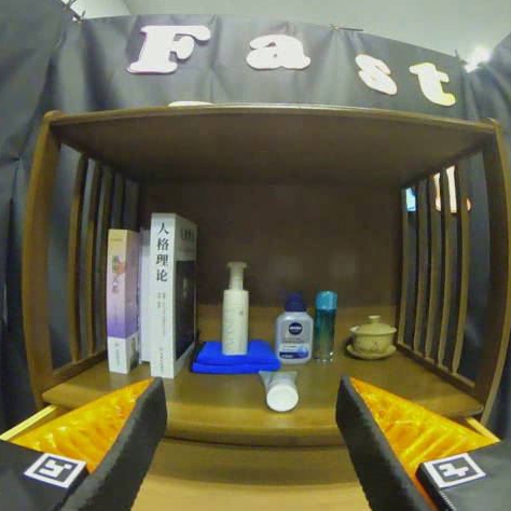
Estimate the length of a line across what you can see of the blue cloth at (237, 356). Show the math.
True span: about 12.3 cm
Opposite edges: (195, 358), (275, 356)
Apparent span = sqrt((275 - 195)^2 + (358 - 356)^2) = 80 px
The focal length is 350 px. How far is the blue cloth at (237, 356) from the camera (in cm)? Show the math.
Distance = focal length * true span / apparent span = 350 * 12.3 / 80 = 53.8 cm
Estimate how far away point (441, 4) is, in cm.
126.8
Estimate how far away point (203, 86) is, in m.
1.085
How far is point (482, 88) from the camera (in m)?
1.231
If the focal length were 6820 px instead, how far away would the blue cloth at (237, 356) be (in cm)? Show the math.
Distance = focal length * true span / apparent span = 6820 * 12.3 / 80 = 1048.6 cm
